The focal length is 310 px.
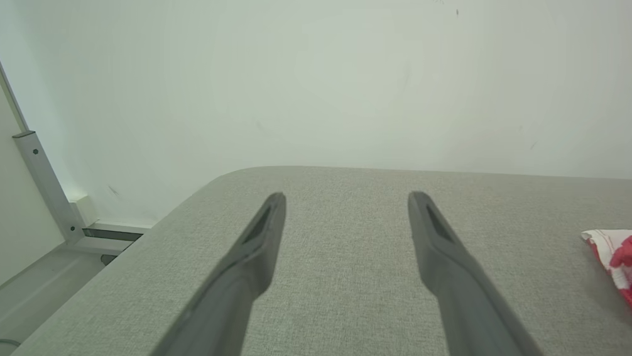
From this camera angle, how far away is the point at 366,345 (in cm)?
22.2

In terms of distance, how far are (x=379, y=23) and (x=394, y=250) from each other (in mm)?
472

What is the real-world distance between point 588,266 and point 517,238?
6.6 cm

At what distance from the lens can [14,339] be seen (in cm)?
69.4

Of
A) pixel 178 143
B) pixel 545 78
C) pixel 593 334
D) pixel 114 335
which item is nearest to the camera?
pixel 593 334

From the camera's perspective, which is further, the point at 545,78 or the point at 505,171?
the point at 505,171

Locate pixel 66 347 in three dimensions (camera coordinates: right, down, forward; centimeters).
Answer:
(-21.1, 14.3, 25.8)

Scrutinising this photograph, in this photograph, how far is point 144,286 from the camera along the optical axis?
1.023 ft

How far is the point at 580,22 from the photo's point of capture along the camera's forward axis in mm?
504

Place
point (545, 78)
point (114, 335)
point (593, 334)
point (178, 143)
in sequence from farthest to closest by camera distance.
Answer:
point (178, 143) > point (545, 78) > point (114, 335) > point (593, 334)

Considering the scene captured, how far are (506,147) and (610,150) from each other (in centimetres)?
21.0

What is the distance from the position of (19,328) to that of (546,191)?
3.710ft

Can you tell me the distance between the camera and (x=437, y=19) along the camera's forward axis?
1.848 ft

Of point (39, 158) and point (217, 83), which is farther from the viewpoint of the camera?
point (39, 158)

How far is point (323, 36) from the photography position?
2.053 feet

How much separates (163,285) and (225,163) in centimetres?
50.5

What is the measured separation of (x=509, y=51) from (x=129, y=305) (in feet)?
2.299

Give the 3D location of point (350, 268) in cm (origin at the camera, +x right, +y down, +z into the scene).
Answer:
(3.5, 8.8, 29.1)

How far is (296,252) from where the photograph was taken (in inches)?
12.66

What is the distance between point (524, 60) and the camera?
0.548m

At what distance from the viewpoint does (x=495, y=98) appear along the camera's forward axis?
585 mm

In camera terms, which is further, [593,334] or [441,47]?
[441,47]

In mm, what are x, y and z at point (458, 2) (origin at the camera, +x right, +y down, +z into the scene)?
(262, -324, 545)
